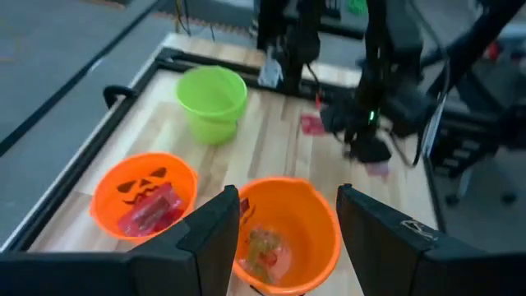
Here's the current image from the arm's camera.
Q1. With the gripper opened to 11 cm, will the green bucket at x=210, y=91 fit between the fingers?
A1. No.

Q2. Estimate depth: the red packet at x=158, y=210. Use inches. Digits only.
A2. 18.8

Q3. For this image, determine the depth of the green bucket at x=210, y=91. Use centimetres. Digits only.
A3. 62.6

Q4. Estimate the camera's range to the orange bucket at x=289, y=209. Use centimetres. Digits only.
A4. 44.9

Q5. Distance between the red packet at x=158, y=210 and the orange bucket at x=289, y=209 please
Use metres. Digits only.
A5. 0.236

